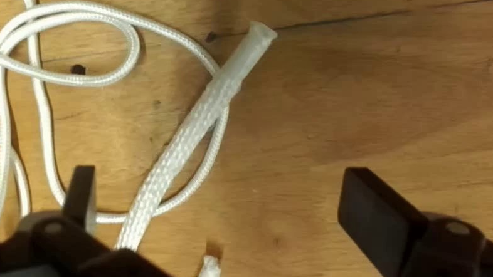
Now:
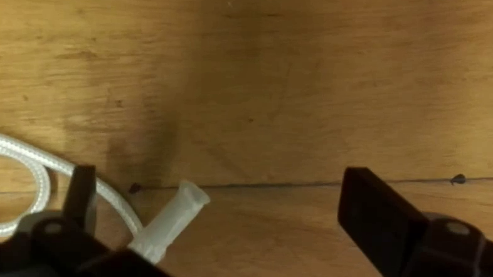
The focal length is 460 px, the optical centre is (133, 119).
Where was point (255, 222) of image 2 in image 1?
[319, 55]
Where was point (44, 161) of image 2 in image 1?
[132, 20]
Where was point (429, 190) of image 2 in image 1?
[491, 8]
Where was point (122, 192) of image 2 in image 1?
[200, 41]
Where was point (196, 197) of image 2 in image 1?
[264, 33]
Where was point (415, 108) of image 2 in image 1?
out of view
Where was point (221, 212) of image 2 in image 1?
[287, 50]
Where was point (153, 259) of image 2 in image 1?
[230, 90]
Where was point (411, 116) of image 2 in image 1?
out of view
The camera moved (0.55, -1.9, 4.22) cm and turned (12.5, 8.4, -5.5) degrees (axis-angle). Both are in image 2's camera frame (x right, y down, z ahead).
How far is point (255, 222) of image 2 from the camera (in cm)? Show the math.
In image 1: (319, 55)
Lens distortion: small
Corrected for the turn = (319, 55) rotated by (-12.5, -8.4, 5.5) degrees = (244, 171)
Shift in y = 171 - 222 = -51 px
Pixels from centre = 171 - 119 = 52 px
Depth = (focal length · move down - pixels from centre · move ahead) / shift = (460 · (-1.9) - 52 · 4.22) / (-51) = (-874 - 219.44) / (-51) = -1093.44 / (-51) = 21.4 cm
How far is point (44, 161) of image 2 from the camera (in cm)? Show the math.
In image 1: (132, 20)
Lens distortion: small
Corrected for the turn = (132, 20) rotated by (-12.5, -8.4, 5.5) degrees = (69, 119)
Shift in y = 119 - 161 = -42 px
Pixels from centre = 119 - 119 = 0 px
Depth = (focal length · move down - pixels from centre · move ahead) / shift = (460 · (-1.9) - 0 · 4.22) / (-42) = (-874 - 0) / (-42) = -874 / (-42) = 20.8 cm
